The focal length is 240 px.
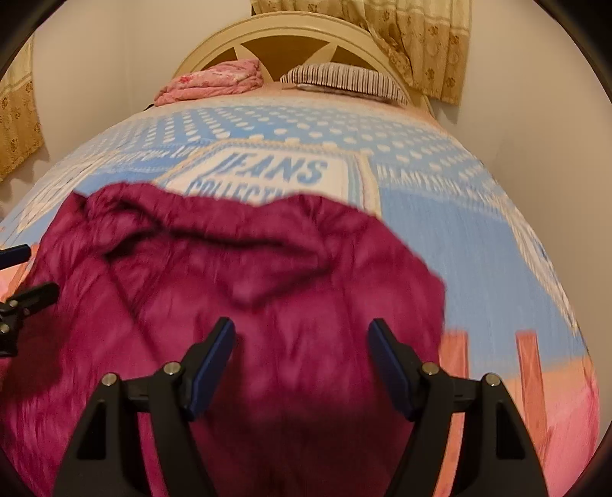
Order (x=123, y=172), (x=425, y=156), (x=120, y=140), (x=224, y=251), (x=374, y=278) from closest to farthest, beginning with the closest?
(x=374, y=278), (x=224, y=251), (x=123, y=172), (x=425, y=156), (x=120, y=140)

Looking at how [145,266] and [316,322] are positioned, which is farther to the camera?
[145,266]

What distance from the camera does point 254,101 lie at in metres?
0.694

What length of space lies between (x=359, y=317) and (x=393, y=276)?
0.042 m

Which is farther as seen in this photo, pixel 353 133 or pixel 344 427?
pixel 353 133

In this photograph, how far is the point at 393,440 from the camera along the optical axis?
0.292 feet

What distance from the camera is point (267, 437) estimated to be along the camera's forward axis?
0.094 meters

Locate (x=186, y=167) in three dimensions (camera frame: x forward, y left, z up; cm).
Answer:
(31.9, 17.7, 14.8)

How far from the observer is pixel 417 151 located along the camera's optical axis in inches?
16.62

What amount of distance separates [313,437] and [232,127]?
547 mm

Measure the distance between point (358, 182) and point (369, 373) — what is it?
0.252 m

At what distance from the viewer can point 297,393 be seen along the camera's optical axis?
109mm

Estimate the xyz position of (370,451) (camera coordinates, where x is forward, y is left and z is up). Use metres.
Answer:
(0.087, -0.037, -0.097)

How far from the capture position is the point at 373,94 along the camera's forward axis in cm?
85.2

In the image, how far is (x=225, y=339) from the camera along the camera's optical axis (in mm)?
99

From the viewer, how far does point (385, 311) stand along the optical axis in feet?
0.438

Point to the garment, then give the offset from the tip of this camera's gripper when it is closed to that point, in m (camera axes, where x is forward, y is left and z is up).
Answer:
(237, 290), offset (0.020, 0.041, 0.018)

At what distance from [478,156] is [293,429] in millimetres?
1853
